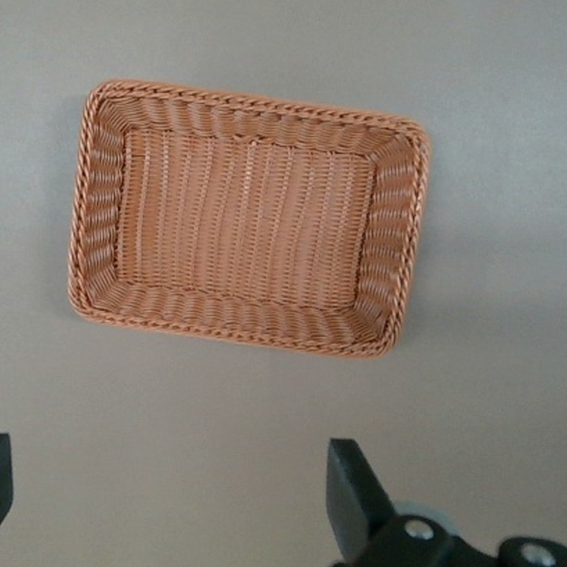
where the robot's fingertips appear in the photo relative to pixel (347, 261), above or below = below
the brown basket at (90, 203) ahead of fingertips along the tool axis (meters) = 0.39
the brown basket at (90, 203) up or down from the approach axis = up
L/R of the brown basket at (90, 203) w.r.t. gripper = left
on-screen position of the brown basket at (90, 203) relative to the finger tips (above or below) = above
